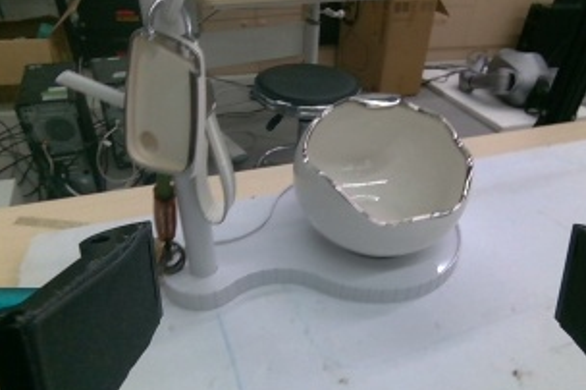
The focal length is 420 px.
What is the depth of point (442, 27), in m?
2.925
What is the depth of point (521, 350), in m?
0.287
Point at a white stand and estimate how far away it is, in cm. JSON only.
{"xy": [284, 255], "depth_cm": 32.9}
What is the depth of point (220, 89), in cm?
237.9
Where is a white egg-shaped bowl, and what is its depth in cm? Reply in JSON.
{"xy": [382, 163], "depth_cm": 37.4}
